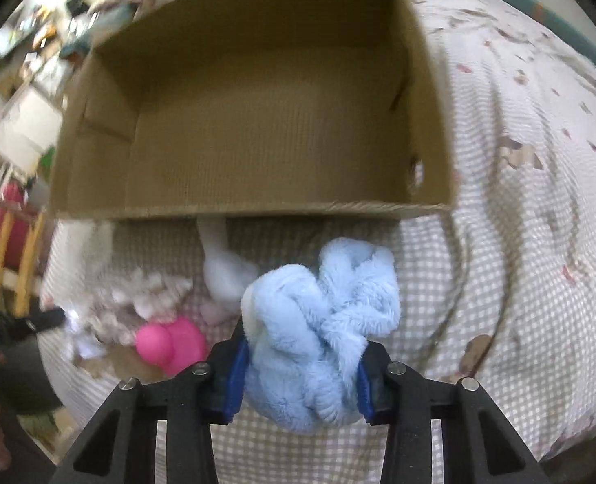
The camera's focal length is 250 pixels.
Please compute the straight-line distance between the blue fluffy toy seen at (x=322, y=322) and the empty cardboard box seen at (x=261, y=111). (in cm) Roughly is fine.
18
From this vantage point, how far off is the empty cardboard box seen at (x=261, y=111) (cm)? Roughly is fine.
19
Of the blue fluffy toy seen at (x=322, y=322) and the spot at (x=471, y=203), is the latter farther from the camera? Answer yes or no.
yes
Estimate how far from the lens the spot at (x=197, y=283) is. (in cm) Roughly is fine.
17
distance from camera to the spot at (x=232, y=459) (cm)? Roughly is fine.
11
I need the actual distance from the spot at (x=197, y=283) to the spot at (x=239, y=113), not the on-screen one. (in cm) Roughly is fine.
15
